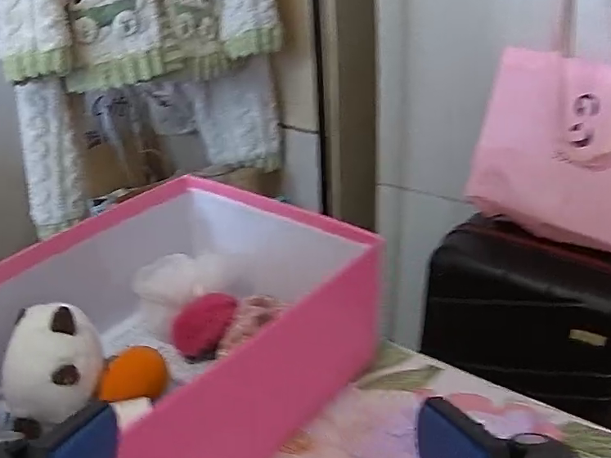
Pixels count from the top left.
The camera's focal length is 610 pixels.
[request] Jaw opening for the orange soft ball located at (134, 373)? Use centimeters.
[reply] 4.7 cm.
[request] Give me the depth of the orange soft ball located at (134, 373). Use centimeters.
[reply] 40.5 cm.
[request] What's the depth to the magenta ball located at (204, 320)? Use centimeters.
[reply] 46.8 cm.
